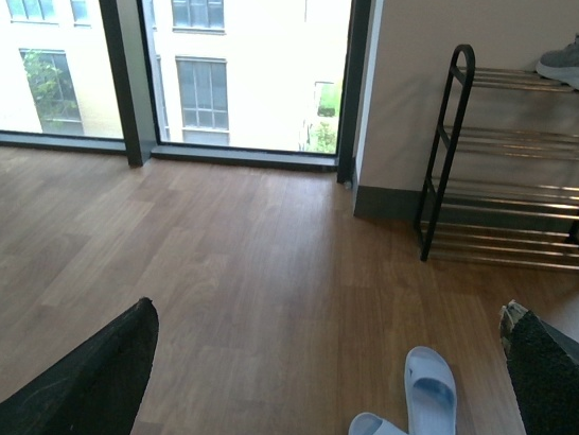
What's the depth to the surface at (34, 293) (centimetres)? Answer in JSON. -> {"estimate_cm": 98}
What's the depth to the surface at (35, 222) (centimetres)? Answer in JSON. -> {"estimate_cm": 125}
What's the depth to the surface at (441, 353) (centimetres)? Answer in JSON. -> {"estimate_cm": 84}
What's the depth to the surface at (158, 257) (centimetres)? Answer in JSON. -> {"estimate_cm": 110}
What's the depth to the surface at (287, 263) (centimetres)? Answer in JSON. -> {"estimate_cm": 108}
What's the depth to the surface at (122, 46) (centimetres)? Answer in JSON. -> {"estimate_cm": 149}
